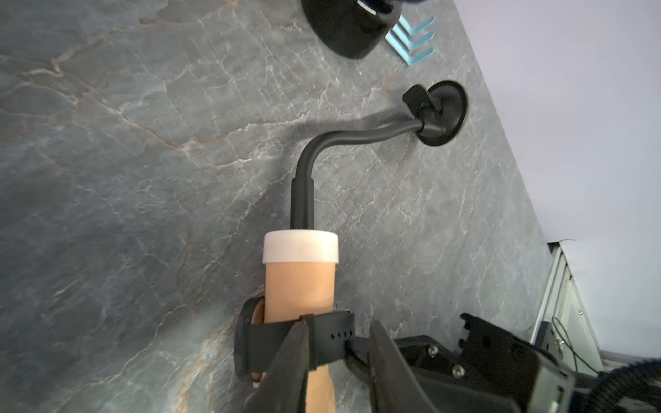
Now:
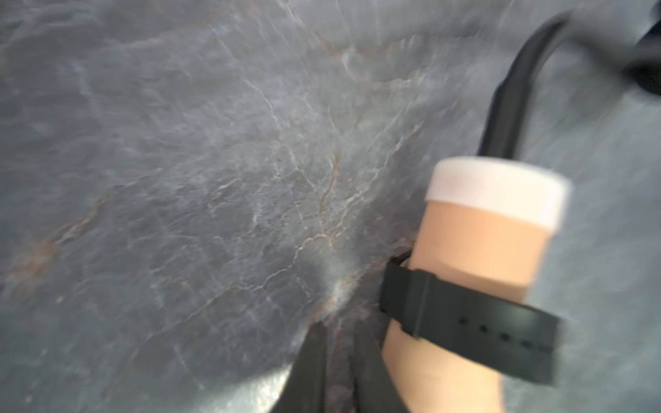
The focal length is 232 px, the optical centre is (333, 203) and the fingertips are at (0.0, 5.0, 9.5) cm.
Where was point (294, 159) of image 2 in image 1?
[143, 246]
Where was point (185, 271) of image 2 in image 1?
[19, 389]
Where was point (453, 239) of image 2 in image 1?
[286, 284]
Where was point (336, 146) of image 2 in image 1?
[187, 225]
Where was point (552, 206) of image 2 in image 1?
[333, 249]
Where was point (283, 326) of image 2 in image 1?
[150, 402]
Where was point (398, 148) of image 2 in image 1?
[247, 214]
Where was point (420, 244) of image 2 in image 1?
[268, 293]
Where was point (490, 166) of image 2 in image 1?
[295, 235]
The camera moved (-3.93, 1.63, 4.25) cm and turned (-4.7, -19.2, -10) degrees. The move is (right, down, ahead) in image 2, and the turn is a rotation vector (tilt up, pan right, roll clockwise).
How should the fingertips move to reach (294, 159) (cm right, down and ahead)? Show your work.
Match in image 1: (143, 246)
Lens distortion: small
With the camera's turn undone = (143, 246) rotated by (4.7, 19.2, 10) degrees = (246, 199)
Shift in x = 246 - 294 = -48 px
Pixels from centre = 246 - 333 = -87 px
Depth = (focal length · move right - pixels from centre · move ahead) / shift = (232 · (-3.93) - (-87) · 4.25) / (-48) = (-911.76 - (-369.75)) / (-48) = -542.01 / (-48) = 11.3 cm
Right of the camera = (x - centre x) · depth / focal length = (294 - 333) · 11.3 / 232 = -1.9 cm
Down from the camera = (y - centre y) · depth / focal length = (159 - 203) · 11.3 / 232 = -2.1 cm
Offset = (right, down, depth) - fingertips = (-1.9, -2.1, 11.3) - (0.0, 5.0, 9.5) = (-1.9, -7.1, 1.8) cm
Between the fingers? no
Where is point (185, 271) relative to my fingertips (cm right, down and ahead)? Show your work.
Match in image 1: (19, 389)
Lens distortion: small
With the camera's turn undone = (19, 389) rotated by (4.7, 19.2, 10) degrees = (166, 280)
Shift in x = 166 - 185 = -19 px
Pixels from centre = 166 - 333 = -167 px
Depth = (focal length · move right - pixels from centre · move ahead) / shift = (232 · (-3.93) - (-167) · 4.25) / (-19) = (-911.76 - (-709.75)) / (-19) = -202.01 / (-19) = 10.6 cm
Right of the camera ≈ -6.7 cm
Down from the camera ≈ 2.9 cm
Offset = (right, down, depth) - fingertips = (-6.7, 2.9, 10.6) - (0.0, 5.0, 9.5) = (-6.7, -2.1, 1.1) cm
Between the fingers? no
